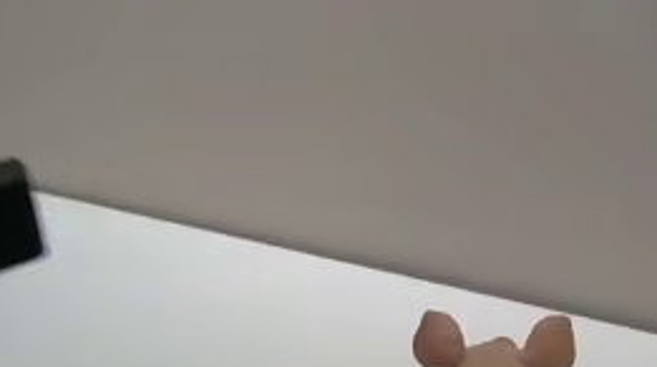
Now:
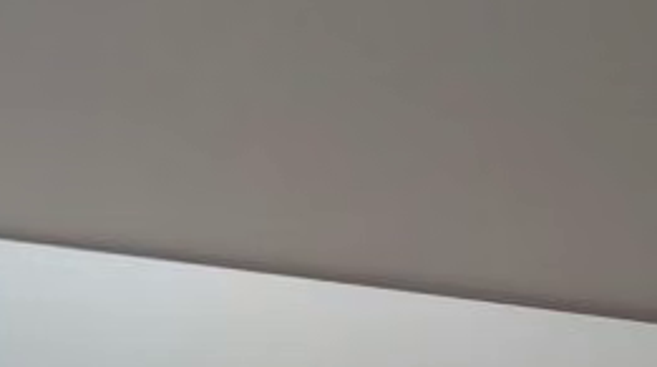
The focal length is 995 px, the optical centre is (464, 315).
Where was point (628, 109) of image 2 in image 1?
out of view
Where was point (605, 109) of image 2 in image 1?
out of view
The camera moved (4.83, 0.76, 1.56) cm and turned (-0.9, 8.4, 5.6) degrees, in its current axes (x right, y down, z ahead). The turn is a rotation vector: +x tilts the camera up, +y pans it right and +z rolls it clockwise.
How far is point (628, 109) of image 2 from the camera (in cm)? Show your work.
In image 1: out of view, so can't triangulate
Estimated depth ≈ 50.1 cm
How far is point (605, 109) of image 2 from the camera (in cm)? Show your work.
In image 1: out of view, so can't triangulate
Estimated depth ≈ 50.4 cm
